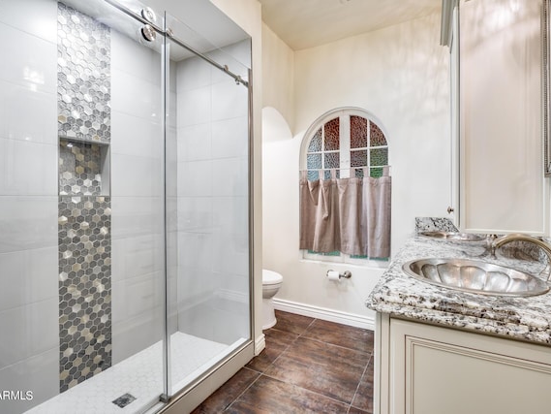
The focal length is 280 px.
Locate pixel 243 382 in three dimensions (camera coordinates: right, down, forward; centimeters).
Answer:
(-21, 114, 183)

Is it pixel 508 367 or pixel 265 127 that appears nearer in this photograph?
pixel 508 367

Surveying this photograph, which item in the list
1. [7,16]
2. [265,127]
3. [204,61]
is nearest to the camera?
[7,16]

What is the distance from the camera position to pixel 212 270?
2.25 metres

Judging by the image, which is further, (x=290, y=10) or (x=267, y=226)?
(x=267, y=226)

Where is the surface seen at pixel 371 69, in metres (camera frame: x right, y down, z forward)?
(0.90, -1.29, 2.64)

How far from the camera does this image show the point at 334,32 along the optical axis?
8.71 ft

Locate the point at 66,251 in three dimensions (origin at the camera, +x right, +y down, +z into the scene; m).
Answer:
(-1.34, 0.29, 1.79)

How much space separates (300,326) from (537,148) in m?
2.21

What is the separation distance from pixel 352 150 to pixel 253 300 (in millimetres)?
1689

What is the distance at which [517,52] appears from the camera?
3.62ft

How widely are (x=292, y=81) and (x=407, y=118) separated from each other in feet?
4.08

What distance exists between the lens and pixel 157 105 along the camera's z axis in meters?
1.98

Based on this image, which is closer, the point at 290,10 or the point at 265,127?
the point at 290,10

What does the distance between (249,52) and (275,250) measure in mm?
1949

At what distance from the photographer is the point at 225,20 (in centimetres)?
190

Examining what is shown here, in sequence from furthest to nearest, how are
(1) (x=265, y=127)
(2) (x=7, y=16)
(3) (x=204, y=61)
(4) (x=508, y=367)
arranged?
(1) (x=265, y=127) → (3) (x=204, y=61) → (2) (x=7, y=16) → (4) (x=508, y=367)

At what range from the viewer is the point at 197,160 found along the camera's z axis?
7.21ft

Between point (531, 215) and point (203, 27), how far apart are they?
7.11ft

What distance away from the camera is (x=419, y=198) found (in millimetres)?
2450

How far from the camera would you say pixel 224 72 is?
206cm

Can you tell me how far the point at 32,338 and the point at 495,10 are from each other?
9.14ft

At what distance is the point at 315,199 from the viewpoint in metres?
2.92
